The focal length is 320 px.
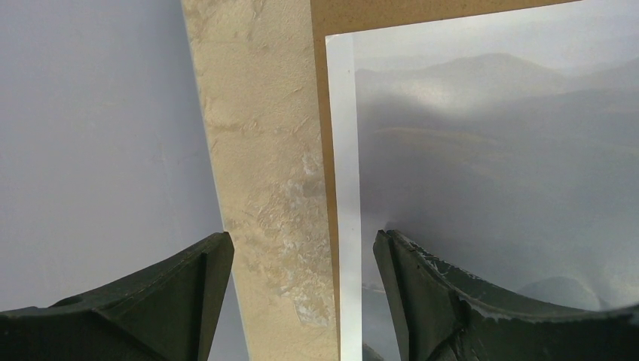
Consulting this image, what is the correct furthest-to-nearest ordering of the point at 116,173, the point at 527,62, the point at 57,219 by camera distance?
the point at 116,173 > the point at 57,219 > the point at 527,62

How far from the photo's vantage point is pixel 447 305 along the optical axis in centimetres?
7.8

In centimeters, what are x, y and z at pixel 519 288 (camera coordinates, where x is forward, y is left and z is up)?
(13.2, -8.0, -4.3)

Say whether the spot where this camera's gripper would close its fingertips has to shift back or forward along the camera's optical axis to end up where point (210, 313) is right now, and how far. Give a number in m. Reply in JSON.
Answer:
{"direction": "back", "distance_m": 0.028}

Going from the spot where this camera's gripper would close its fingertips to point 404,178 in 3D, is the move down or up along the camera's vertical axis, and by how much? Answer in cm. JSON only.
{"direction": "up", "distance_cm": 2.7}

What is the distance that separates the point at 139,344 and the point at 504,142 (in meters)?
0.133

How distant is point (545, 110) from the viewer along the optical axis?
11.5cm

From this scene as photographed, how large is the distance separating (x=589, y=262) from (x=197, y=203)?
0.222m

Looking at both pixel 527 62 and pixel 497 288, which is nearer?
pixel 497 288

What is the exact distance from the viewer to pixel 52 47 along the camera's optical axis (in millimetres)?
169

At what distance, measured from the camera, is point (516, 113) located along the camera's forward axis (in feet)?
0.392

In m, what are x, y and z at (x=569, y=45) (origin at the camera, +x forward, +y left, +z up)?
(0.108, -0.082, 0.047)

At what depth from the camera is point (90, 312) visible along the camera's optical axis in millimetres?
60

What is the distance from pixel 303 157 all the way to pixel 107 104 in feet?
0.409

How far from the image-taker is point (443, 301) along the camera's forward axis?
81 millimetres

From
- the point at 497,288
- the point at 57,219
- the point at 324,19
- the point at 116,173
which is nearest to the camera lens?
the point at 497,288

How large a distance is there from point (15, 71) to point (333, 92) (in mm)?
156

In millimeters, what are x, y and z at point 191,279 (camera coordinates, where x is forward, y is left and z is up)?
(103, 42, -31)

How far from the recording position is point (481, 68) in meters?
0.122

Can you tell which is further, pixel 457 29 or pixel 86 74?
pixel 86 74

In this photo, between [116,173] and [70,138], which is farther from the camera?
[116,173]

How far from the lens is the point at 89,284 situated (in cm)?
18.3

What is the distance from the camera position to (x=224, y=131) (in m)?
0.197

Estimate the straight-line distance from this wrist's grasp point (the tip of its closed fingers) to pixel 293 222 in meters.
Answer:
0.039

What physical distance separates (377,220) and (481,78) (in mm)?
76

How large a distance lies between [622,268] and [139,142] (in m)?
0.253

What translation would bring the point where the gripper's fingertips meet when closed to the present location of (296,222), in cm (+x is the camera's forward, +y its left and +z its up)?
(3.6, 0.8, 0.3)
